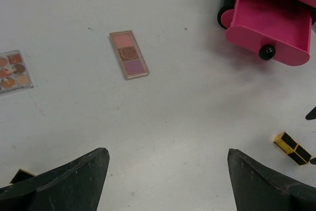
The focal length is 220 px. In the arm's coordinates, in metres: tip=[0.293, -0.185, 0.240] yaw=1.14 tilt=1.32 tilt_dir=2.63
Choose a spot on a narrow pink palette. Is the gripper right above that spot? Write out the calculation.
Narrow pink palette: pixel (128, 63)
Going straight down, the gripper lands at: (133, 196)
Error right in the image ≈ -0.031 m
Error up in the image ≈ 0.241 m
Image right, in the arm's axes = (cos(yaw), sin(yaw)) = (cos(1.14), sin(1.14)) = (0.418, 0.909)
Image up, in the arm's axes = (-sin(yaw), cos(yaw)) = (-0.909, 0.418)
Move = error right * image right + error up * image up = -0.031 * (0.418, 0.909) + 0.241 * (-0.909, 0.418) = (-0.232, 0.073) m
Target = tip + move = (0.293, -0.185) + (-0.232, 0.073) = (0.061, -0.112) m
Distance to move = sqrt((-0.232)^2 + 0.073^2) = 0.243 m
Lined up (within 0.02 m)? 0.243 >= 0.02, so no
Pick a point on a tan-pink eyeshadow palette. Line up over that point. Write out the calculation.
Tan-pink eyeshadow palette: pixel (14, 71)
Going straight down, the gripper lands at: (133, 196)
Error right in the image ≈ -0.213 m
Error up in the image ≈ 0.188 m
Image right, in the arm's axes = (cos(yaw), sin(yaw)) = (cos(1.14), sin(1.14)) = (0.418, 0.909)
Image up, in the arm's axes = (-sin(yaw), cos(yaw)) = (-0.909, 0.418)
Move = error right * image right + error up * image up = -0.213 * (0.418, 0.909) + 0.188 * (-0.909, 0.418) = (-0.260, -0.115) m
Target = tip + move = (0.293, -0.185) + (-0.260, -0.115) = (0.033, -0.300) m
Distance to move = sqrt((-0.260)^2 + (-0.115)^2) = 0.284 m
Lined up already (within 0.02 m)? 0.284 >= 0.02, so no
